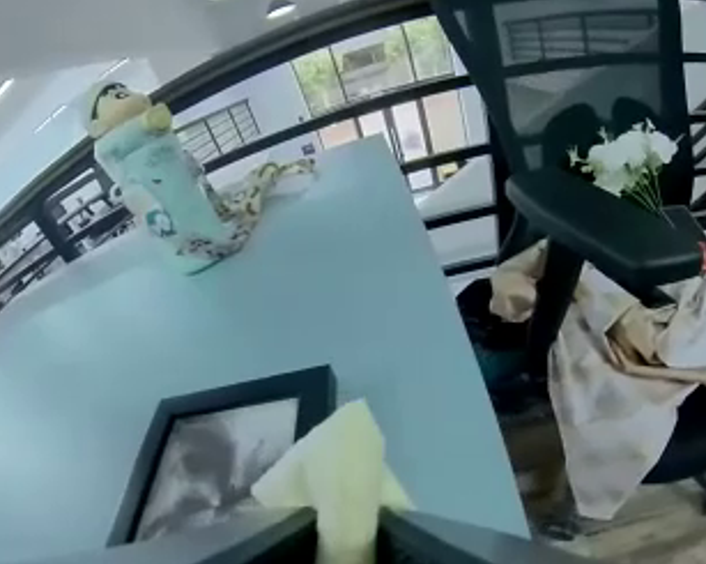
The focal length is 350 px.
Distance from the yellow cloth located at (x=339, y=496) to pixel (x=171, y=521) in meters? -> 0.100 meters
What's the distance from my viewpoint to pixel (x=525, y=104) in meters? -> 0.551 meters
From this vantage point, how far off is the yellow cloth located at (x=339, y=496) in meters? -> 0.089 meters
